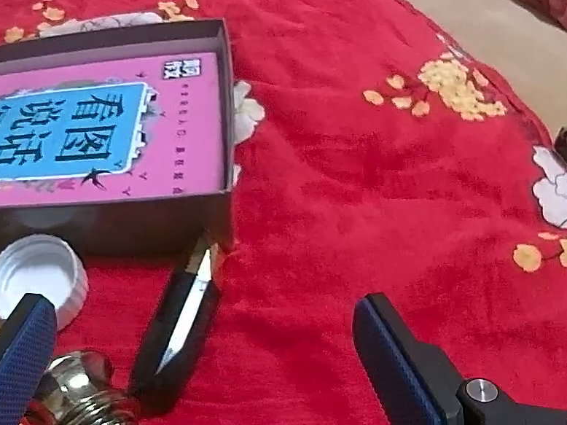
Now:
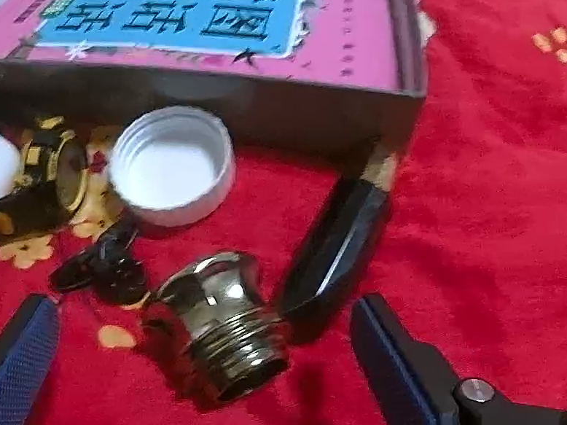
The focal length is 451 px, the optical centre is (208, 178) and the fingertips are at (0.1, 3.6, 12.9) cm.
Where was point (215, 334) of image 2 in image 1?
[70, 414]
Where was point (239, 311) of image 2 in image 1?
[87, 395]
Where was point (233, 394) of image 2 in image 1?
out of view
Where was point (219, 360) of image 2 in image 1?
out of view
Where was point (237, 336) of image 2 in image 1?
[88, 413]
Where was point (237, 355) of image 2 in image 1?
out of view
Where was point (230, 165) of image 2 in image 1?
[81, 278]
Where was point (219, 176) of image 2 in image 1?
[72, 288]
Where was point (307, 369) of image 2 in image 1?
out of view
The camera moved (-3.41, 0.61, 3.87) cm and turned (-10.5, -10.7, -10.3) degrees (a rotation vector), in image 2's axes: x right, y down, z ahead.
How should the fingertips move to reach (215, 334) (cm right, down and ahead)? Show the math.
Same point in image 1: (70, 414)
Lens distortion: too large to triangulate
Estimated depth ~ 11.8 cm
Right of the camera ~ 0.2 cm
Down from the camera ~ 4.3 cm
Offset = (right, down, depth) - fingertips = (0.2, 4.3, 11.8) - (0.1, 3.6, 12.9) = (0.1, 0.7, -1.1) cm
Between the fingers? yes
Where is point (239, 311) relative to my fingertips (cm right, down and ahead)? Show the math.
Same point in image 1: (87, 395)
Lens distortion: too large to triangulate
Estimated depth ~ 12.2 cm
Right of the camera = (x - centre x) * depth / focal length = (239 - 208) * 12.2 / 451 = 0.8 cm
Down from the camera = (y - centre y) * depth / focal length = (311 - 178) * 12.2 / 451 = 3.6 cm
Offset = (right, down, depth) - fingertips = (0.8, 3.6, 12.2) - (0.1, 3.6, 12.9) = (0.7, 0.0, -0.7) cm
Between the fingers? yes
